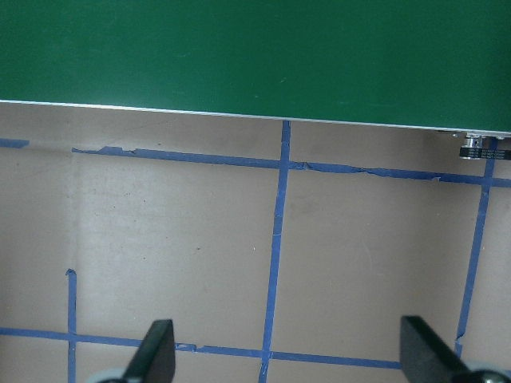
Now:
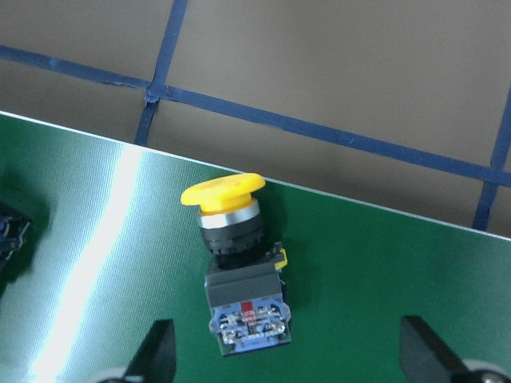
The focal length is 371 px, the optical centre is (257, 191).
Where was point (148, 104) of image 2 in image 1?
out of view
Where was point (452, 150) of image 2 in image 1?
out of view
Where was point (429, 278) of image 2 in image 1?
out of view
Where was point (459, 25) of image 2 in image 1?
out of view
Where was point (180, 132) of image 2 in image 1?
out of view
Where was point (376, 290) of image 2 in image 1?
out of view
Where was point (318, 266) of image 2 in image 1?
out of view
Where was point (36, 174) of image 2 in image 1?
out of view
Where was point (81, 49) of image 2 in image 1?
out of view
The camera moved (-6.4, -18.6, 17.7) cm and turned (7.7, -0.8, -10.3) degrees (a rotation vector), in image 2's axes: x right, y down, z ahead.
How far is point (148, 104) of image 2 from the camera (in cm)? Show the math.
Same point in image 1: out of view, so can't triangulate
Depth ≈ 26.7 cm
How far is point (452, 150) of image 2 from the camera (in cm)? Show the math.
Same point in image 1: out of view, so can't triangulate
Depth ≈ 25.7 cm
